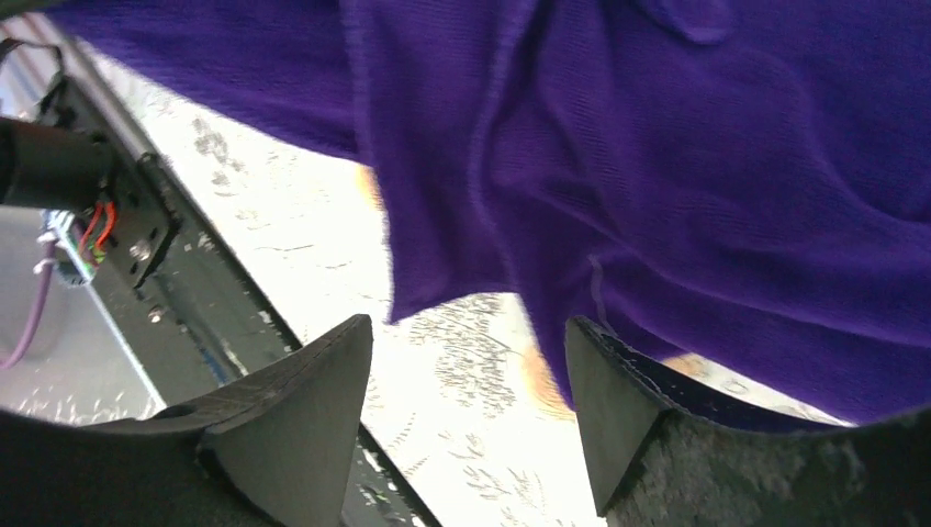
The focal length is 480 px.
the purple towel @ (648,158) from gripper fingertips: 9.0 centimetres.
